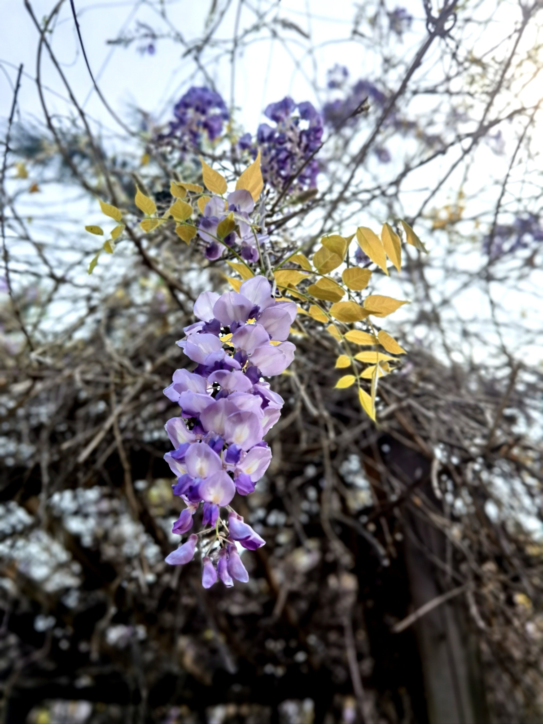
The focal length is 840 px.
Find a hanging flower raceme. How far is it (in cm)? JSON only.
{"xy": [225, 418], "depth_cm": 37.8}
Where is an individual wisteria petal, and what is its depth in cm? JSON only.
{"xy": [274, 358], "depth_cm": 40.1}
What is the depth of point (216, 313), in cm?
40.8
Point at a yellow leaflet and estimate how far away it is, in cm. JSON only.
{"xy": [252, 179], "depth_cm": 45.7}
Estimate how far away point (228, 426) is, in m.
0.378
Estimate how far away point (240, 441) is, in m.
0.379
